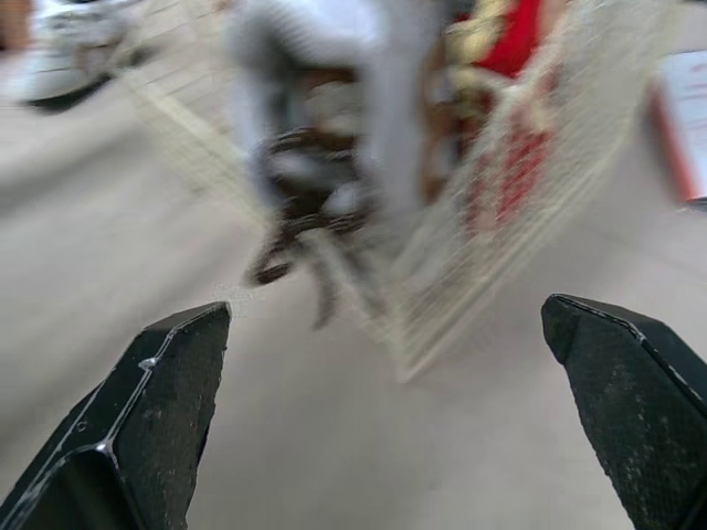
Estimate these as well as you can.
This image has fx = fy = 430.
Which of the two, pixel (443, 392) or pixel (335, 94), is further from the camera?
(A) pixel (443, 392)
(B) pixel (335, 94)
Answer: A
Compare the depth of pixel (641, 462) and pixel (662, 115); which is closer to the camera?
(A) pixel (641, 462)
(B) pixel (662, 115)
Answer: A
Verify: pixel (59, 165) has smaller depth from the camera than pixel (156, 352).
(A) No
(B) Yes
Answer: A
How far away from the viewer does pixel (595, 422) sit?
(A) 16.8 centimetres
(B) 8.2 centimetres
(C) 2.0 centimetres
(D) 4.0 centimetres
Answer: B
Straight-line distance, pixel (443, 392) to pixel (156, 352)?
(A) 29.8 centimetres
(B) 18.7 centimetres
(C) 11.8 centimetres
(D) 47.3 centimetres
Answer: B
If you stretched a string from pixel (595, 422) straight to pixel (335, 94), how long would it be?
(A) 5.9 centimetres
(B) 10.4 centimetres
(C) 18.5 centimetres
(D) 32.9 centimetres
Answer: B
